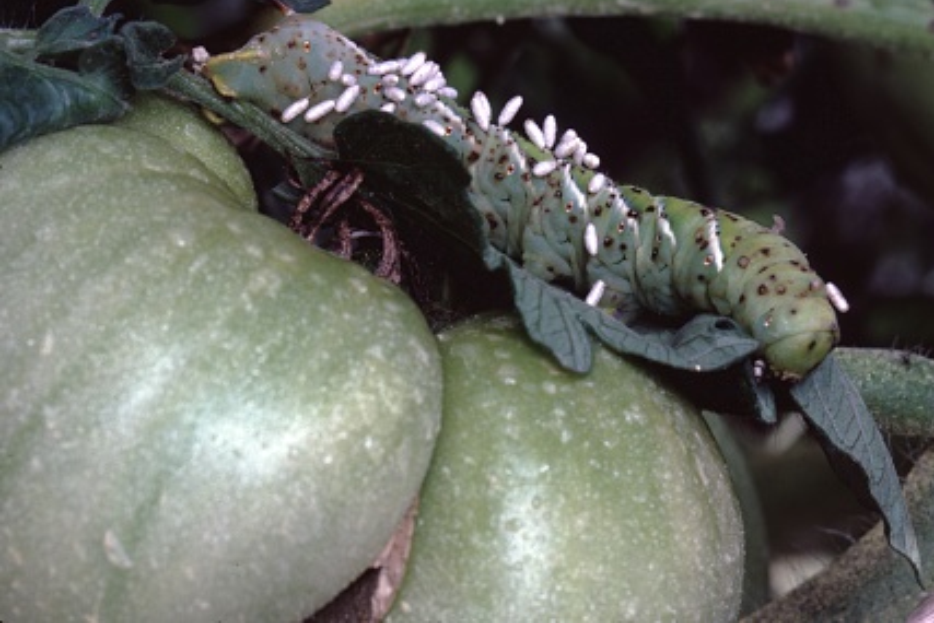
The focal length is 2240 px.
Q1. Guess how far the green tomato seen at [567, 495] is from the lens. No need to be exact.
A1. Looks like 25 cm.

